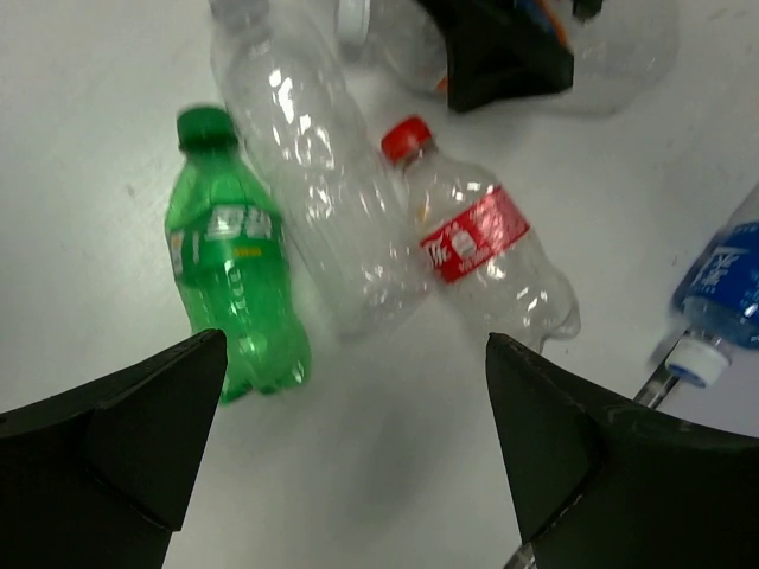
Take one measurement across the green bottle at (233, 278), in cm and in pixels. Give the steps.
True span ≈ 15.6 cm
Edge pixels: (195, 106), (259, 391)
Span in the image = √((259 − 195)² + (391 − 106)²) = 292 px
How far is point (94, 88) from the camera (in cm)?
26.1
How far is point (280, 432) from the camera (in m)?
0.29
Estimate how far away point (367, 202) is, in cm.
28.0
